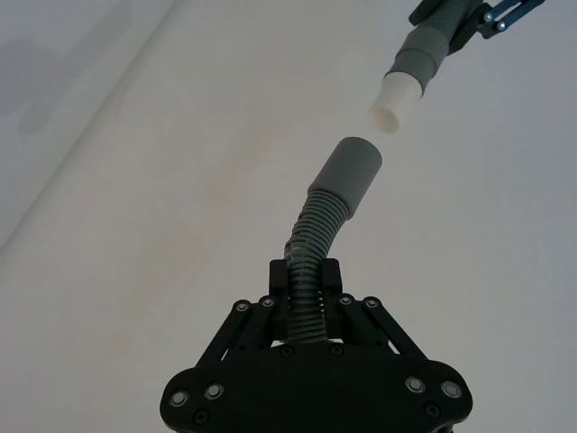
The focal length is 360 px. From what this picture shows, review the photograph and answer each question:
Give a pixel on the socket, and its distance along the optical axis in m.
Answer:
(353, 168), 0.182 m

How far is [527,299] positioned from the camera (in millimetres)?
441

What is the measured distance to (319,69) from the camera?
44.8 cm

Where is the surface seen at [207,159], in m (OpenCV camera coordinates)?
(-0.093, -0.065, 0.400)

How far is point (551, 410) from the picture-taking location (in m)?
0.44

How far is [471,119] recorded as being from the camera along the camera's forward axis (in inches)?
17.37

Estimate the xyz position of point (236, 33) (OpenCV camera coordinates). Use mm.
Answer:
(-64, -217, 418)

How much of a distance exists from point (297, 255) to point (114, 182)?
0.896 feet

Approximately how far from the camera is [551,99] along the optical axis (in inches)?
17.72

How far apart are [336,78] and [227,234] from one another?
0.792 feet

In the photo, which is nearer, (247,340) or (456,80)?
(247,340)

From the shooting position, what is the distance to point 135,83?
0.34m

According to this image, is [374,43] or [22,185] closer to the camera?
[22,185]

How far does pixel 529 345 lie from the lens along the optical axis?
1.442ft

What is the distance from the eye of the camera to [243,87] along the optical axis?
0.42 meters

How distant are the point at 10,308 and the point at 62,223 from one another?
3.38 inches

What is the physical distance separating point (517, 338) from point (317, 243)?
1.335ft

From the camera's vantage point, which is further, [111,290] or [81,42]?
[111,290]
